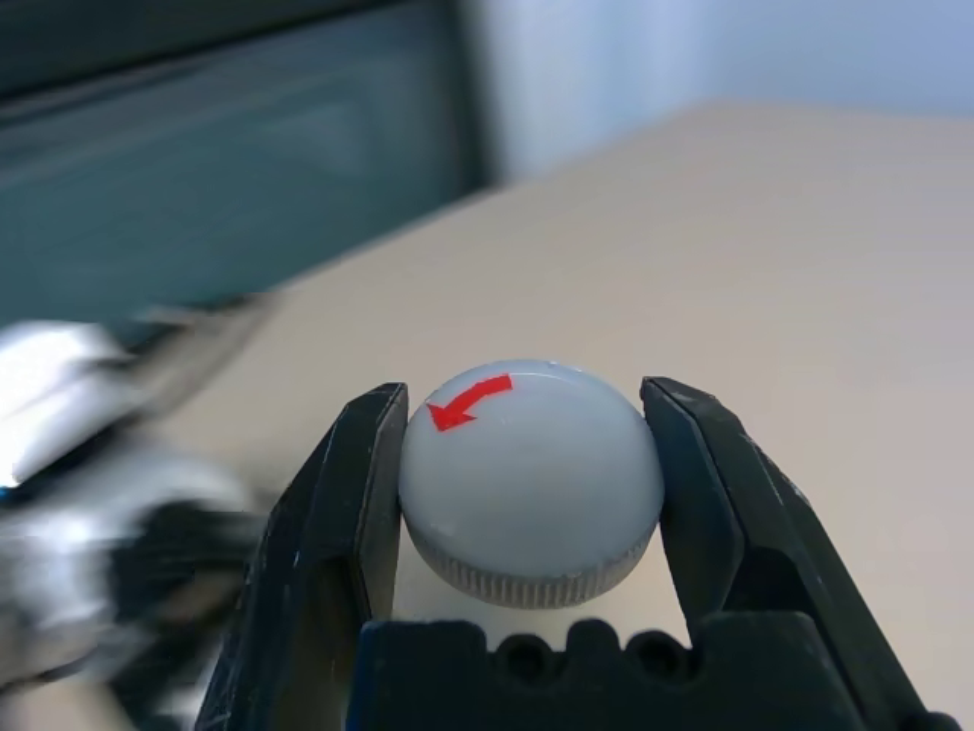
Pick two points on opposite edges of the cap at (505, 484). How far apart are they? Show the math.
Real size ≈ 4.9 cm
Opposite edges: (399, 484), (662, 484)
Size in pixels = 662 − 399 = 263 px
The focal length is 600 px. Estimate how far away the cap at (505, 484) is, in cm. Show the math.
Distance = focal length × real size / size in pixels = 600 × 4.9 / 263 = 11.2 cm
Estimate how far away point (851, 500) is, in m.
0.38
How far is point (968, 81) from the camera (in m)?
0.82
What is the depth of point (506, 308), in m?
0.66
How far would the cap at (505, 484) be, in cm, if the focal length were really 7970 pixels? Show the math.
Distance = focal length × real size / size in pixels = 7970 × 4.9 / 263 = 148.5 cm
